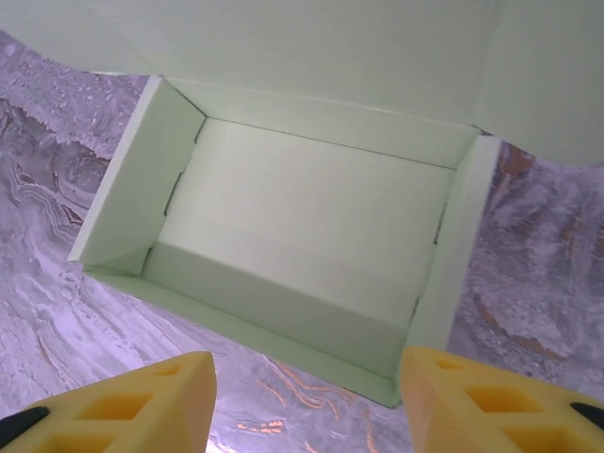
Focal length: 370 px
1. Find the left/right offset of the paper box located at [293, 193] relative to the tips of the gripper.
Left: 0.6 cm
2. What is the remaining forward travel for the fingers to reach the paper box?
11.1 cm
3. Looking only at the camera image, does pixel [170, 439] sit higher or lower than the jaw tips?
Lower
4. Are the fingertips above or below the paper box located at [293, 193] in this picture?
Below
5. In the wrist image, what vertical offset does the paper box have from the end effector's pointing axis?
Up: 0.6 cm
